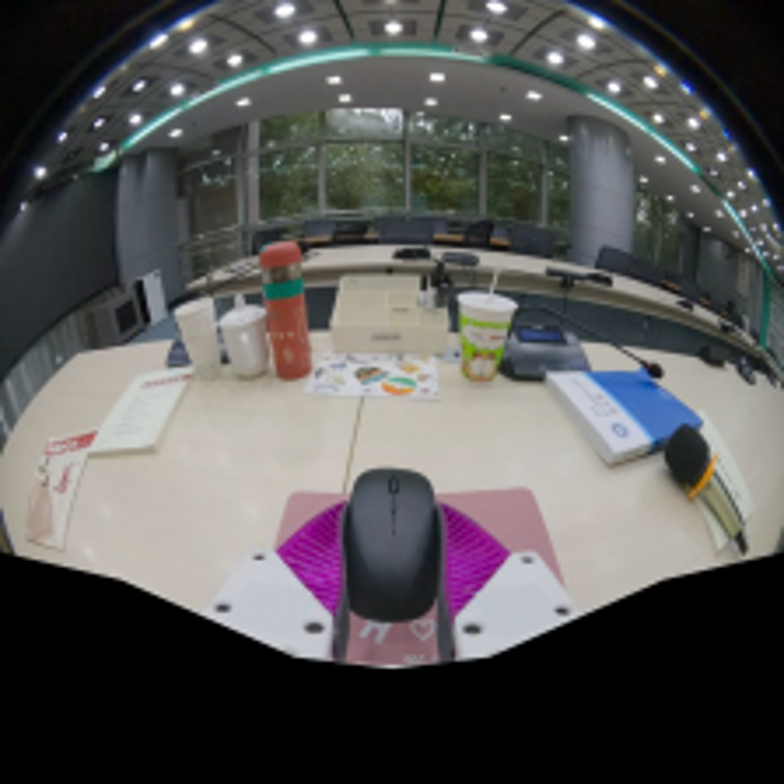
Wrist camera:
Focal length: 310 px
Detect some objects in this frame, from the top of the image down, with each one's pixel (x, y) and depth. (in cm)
red thermos bottle: [281, 264]; 40.5 cm
black desk microphone: [565, 278]; 143.9 cm
beige storage box: [369, 313]; 58.8 cm
green and white paper cup: [484, 320]; 41.7 cm
white cup: [197, 327]; 44.7 cm
white cup: [246, 344]; 45.6 cm
colorful sticker sheet: [383, 376]; 50.7 cm
white paper notepad: [145, 407]; 40.4 cm
blue and white book: [628, 414]; 36.3 cm

